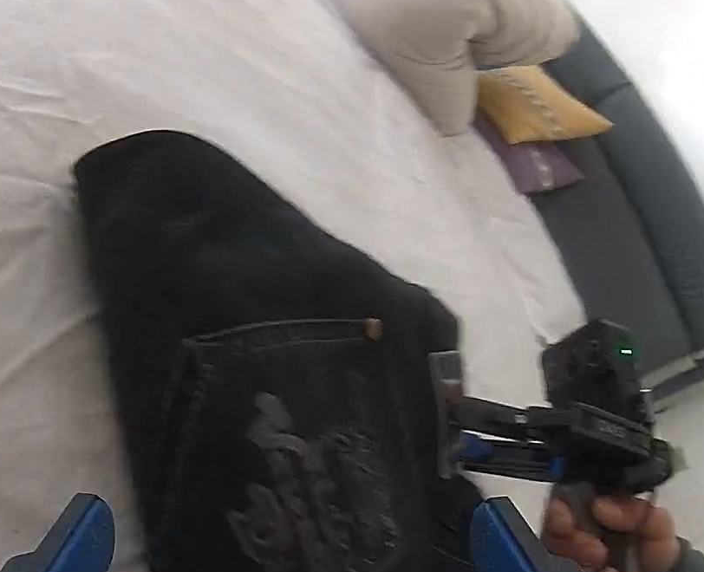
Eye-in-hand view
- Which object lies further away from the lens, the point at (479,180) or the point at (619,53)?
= point at (619,53)
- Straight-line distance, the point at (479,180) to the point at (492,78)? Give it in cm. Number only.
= 43
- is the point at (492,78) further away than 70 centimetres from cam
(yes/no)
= Yes
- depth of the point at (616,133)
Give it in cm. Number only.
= 170
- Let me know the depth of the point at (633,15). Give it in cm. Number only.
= 177
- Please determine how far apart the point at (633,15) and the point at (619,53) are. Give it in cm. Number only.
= 22
